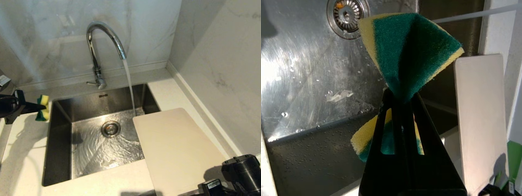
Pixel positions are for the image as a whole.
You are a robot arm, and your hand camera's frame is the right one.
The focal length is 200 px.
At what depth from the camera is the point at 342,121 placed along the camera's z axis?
526 mm

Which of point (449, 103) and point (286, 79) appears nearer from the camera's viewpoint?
point (286, 79)

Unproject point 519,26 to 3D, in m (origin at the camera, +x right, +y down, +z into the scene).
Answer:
(0.360, -0.199, 0.581)

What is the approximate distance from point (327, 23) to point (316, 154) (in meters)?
0.286

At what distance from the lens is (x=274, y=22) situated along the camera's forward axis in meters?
0.378

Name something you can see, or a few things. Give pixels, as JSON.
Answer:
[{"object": "sponge", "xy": [407, 49]}]

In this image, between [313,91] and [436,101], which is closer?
[313,91]

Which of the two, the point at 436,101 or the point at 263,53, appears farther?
the point at 436,101

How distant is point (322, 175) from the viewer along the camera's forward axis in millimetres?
348

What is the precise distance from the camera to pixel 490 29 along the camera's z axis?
509 millimetres

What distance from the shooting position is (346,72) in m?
0.511

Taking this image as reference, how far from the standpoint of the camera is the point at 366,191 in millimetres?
71

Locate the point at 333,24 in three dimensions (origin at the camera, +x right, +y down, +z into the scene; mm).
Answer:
(-134, -171, 462)

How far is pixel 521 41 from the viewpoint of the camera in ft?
1.921

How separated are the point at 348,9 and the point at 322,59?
13.7cm

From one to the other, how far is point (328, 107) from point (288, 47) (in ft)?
0.536

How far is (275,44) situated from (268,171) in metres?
0.262

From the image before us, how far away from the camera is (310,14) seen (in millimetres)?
422
